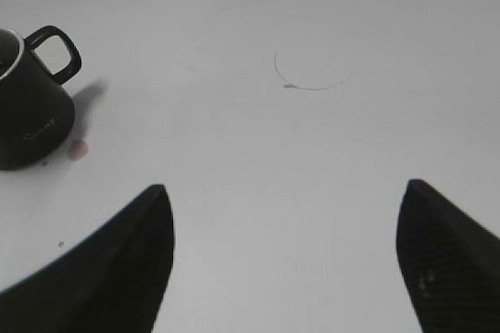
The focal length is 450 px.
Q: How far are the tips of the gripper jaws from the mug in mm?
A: Approximately 308 millimetres.
